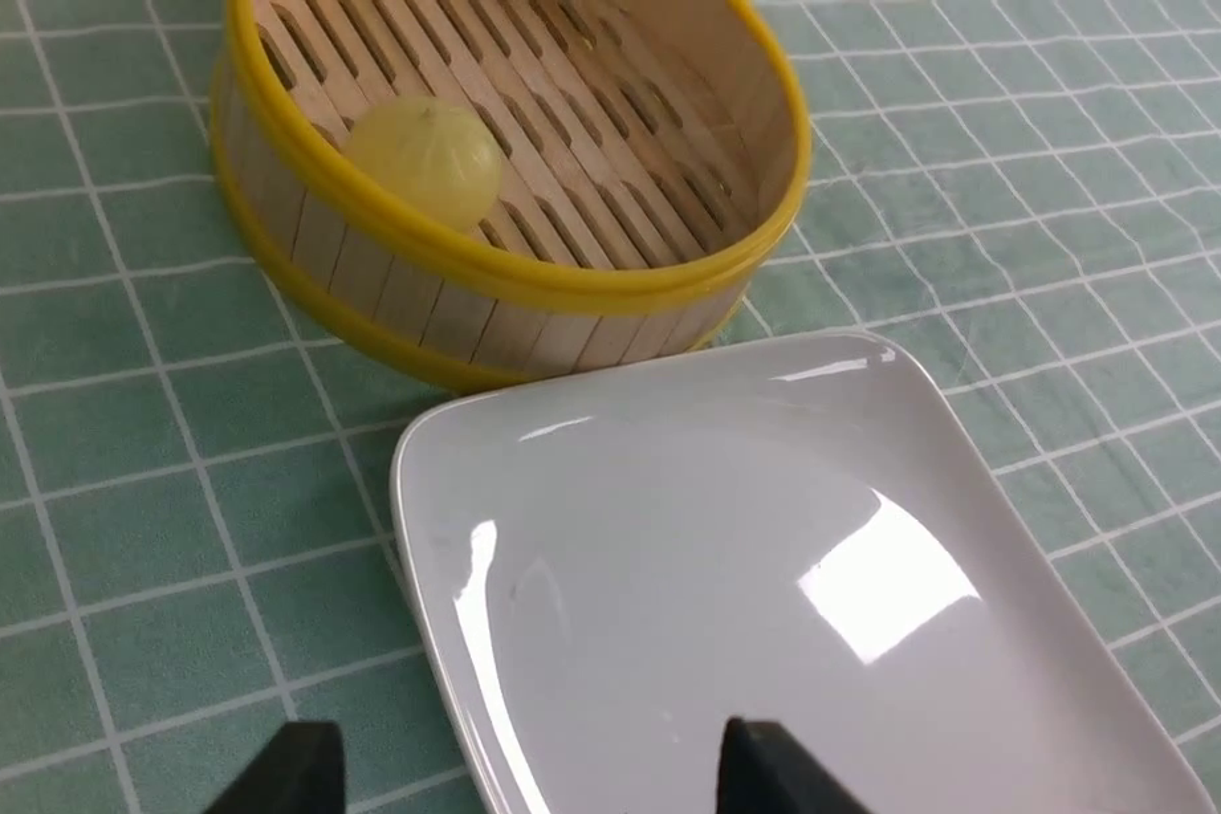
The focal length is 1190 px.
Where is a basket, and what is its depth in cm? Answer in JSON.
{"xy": [637, 101], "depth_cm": 50.6}
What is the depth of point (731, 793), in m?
0.11
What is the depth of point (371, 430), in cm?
40.9
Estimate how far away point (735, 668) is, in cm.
39.7
